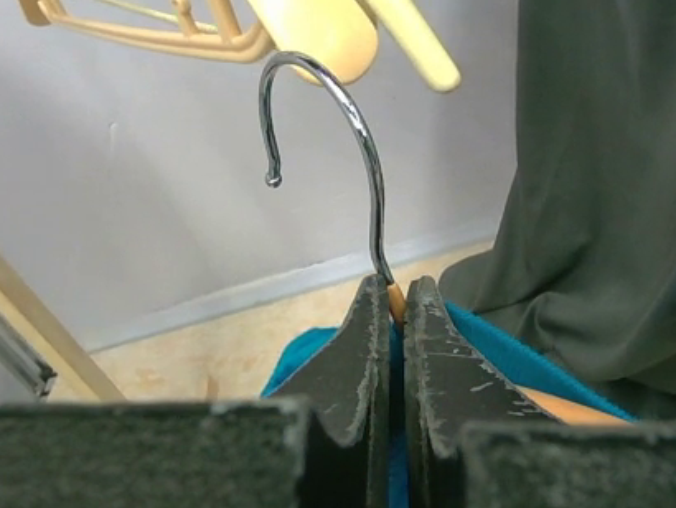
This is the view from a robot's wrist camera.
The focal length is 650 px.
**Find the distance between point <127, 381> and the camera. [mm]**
About 782 millimetres

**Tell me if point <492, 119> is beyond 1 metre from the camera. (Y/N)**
N

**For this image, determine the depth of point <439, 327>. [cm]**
About 11.0 centimetres

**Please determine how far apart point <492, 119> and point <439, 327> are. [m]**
About 0.624 metres

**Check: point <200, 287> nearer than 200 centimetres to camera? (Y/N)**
Y

